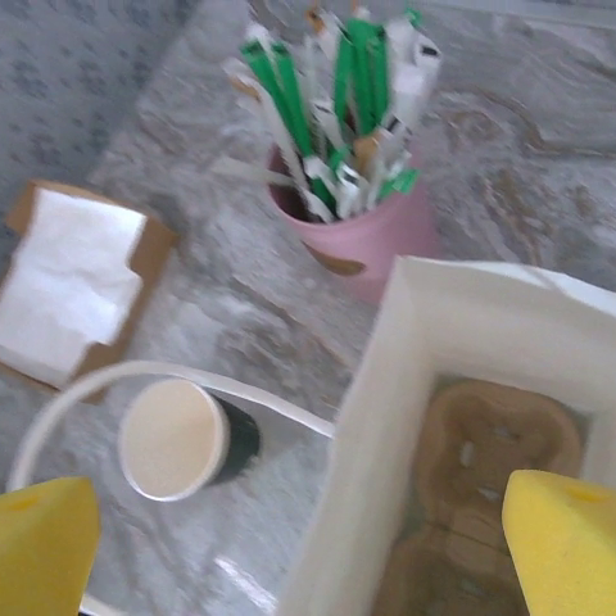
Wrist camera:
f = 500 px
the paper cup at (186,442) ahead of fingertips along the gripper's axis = 8.7in
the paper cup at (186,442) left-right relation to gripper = Left
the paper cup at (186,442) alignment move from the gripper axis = 3.2in to the left and 6.8in down
